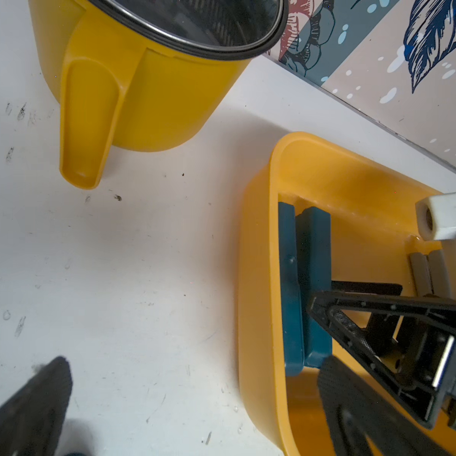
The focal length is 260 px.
Operator: Compute the distance between the fingertips and the handle @ x=105, y=49. Measure in inches.
Robot: 5.1 inches from the fingertips.
